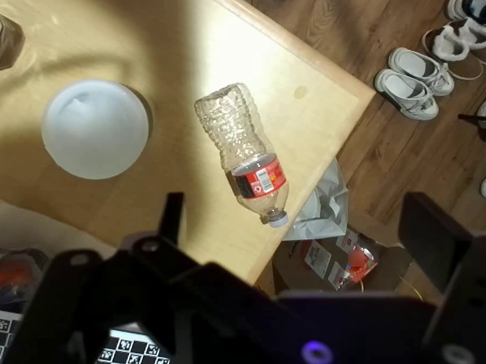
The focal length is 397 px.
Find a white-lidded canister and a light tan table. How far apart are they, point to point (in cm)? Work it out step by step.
White-lidded canister: at (94, 129), depth ≈ 32.6 cm
Light tan table: at (317, 96), depth ≈ 56.5 cm
Difference in the image plane ≈ 25.0 cm
Depth difference = 56.5 − 32.6 = 23.9 cm
Straight-line distance = √(difference in the image plane² + depth difference²) = √(25.0² + 23.9²) = 34.6 cm
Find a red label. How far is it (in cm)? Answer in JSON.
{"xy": [259, 177], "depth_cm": 52.1}
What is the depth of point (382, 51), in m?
1.379
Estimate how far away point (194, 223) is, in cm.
57.9
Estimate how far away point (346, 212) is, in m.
1.110
